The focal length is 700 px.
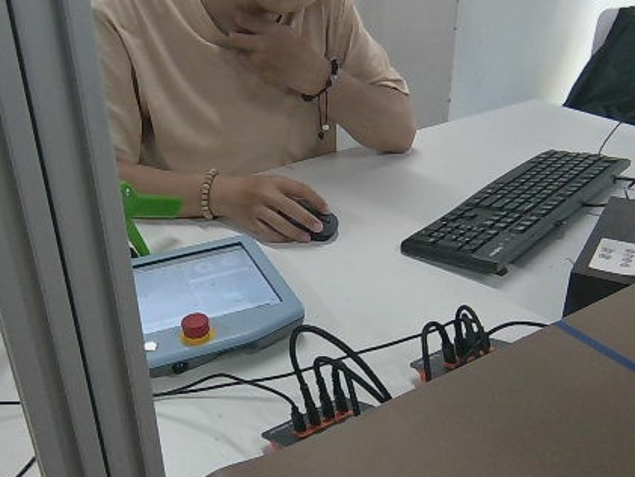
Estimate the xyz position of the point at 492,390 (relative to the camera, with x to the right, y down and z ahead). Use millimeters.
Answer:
(133, 116, 534)

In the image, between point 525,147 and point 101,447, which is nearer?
point 101,447

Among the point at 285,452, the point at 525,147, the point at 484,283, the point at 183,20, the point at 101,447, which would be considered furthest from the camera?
the point at 525,147

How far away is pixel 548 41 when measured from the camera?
241.5 centimetres

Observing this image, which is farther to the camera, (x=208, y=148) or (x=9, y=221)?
(x=208, y=148)

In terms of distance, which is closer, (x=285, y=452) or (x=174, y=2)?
(x=285, y=452)

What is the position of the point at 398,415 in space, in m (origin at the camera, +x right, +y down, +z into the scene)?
(0.060, 0.130, 0.509)

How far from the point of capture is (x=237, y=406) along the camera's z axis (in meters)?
0.68

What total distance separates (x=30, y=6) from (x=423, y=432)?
1.211 feet

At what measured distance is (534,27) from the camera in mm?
2348

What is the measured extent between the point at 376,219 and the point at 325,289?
212 millimetres

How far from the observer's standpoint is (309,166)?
1.25 metres

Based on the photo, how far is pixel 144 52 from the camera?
1.08m

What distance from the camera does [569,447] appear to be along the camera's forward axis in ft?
1.57

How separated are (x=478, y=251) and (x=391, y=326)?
17.7 centimetres

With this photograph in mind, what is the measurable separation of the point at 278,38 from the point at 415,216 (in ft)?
1.14

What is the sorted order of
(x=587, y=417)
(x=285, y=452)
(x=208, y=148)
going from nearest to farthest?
(x=285, y=452) → (x=587, y=417) → (x=208, y=148)

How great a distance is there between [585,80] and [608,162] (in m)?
1.35

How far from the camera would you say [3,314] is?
301 millimetres

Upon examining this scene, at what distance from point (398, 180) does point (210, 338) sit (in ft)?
1.85

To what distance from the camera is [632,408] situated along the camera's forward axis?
51.5 cm

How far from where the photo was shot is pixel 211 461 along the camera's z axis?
2.013ft

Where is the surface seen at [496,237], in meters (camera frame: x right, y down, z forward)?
(0.233, 0.000, 0.925)
